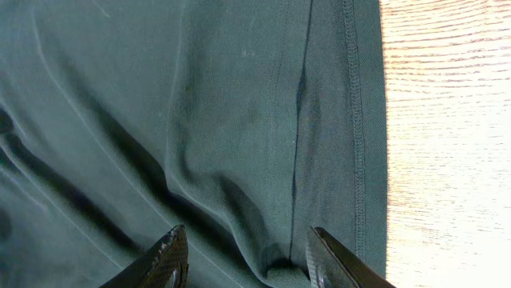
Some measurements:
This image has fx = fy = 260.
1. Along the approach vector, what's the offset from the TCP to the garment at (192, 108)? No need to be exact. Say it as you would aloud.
thirteen centimetres
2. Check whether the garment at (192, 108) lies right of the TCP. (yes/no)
no
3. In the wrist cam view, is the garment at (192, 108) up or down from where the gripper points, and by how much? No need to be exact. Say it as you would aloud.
up: one centimetre
